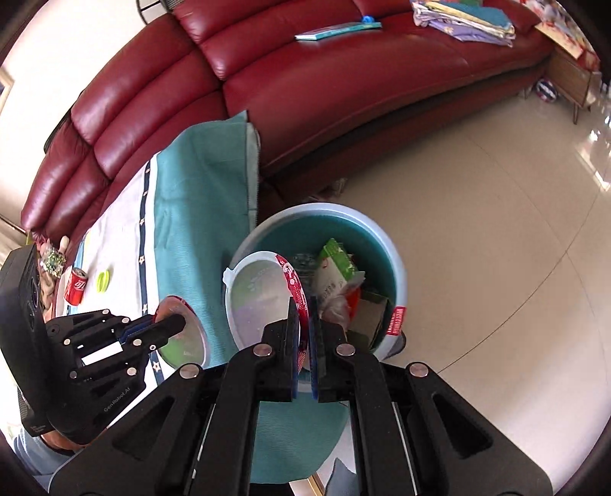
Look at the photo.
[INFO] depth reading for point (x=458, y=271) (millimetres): 575
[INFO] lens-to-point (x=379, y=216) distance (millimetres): 733
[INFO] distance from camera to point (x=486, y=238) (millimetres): 569
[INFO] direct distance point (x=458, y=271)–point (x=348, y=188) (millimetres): 470
